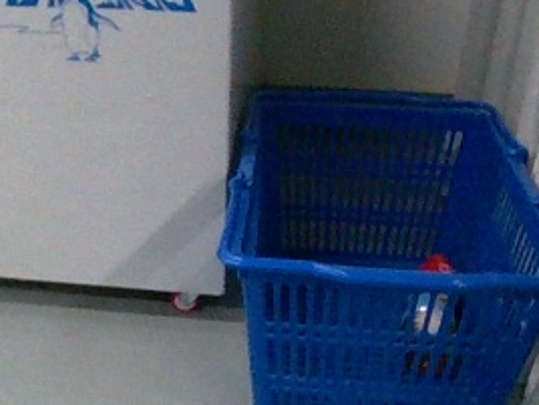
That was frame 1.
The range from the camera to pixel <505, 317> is 78 cm.
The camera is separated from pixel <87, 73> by 84 cm.
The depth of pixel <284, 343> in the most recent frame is 81 cm.
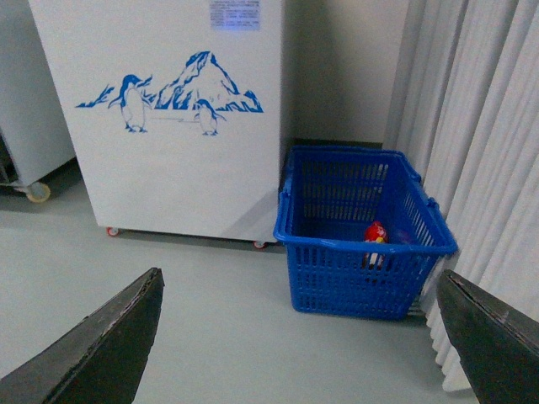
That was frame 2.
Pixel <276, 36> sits 65 cm from the camera.
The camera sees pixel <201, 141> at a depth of 78 cm.
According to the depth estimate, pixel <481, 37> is 53 cm from the camera.
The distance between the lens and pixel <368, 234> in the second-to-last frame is 111 cm.
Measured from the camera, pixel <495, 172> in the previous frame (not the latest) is 99 cm away.
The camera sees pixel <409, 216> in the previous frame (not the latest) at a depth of 110 cm.
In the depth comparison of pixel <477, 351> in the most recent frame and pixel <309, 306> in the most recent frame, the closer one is pixel <477, 351> in the most recent frame.
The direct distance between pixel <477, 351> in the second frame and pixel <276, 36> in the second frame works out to 68 cm.
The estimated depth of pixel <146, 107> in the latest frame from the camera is 75 cm.
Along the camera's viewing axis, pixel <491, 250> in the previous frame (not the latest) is 96 cm out.
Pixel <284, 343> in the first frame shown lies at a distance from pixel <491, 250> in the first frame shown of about 30 cm.
